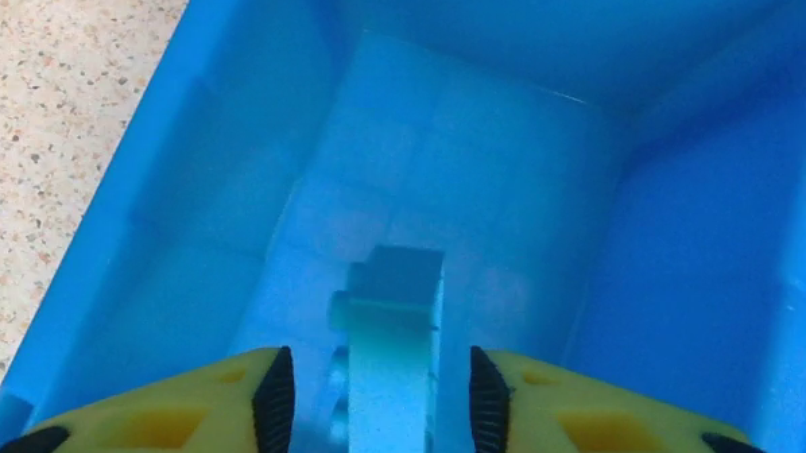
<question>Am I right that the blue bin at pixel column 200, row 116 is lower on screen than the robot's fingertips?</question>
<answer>No.</answer>
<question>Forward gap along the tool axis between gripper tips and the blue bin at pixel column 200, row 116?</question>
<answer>Looks like 2 in.</answer>
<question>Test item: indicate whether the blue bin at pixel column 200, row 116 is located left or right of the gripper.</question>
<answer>Left, I think.</answer>
